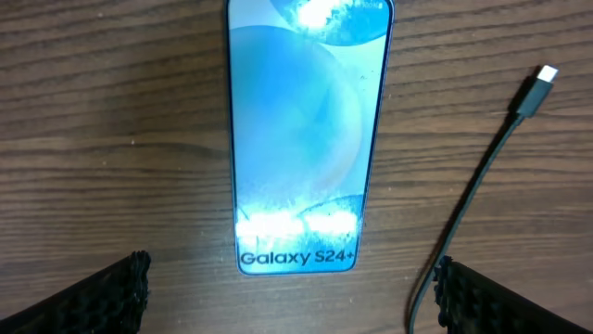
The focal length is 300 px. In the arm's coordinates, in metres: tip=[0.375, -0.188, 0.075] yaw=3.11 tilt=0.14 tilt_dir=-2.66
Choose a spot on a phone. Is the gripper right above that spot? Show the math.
Phone: pixel (309, 44)
Where the gripper would land: (279, 178)
Gap right in the picture ≈ 0.015 m
Gap up in the picture ≈ 0.067 m
Picture right, in the arm's axes = (cos(yaw), sin(yaw)) = (cos(3.11), sin(3.11)) = (-1.000, 0.032)
Picture up, in the arm's axes = (-sin(yaw), cos(yaw)) = (-0.032, -1.000)
Move = gap right × picture right + gap up × picture up = 0.015 × (-1.000, 0.032) + 0.067 × (-0.032, -1.000) = (-0.017, -0.067) m
New position = tip + move = (0.375, -0.188) + (-0.017, -0.067) = (0.358, -0.255) m
Length of the move = √((-0.017)² + (-0.067)²) = 0.069 m
Lined up (within 0.02 m)? 0.069 ≥ 0.02, so no
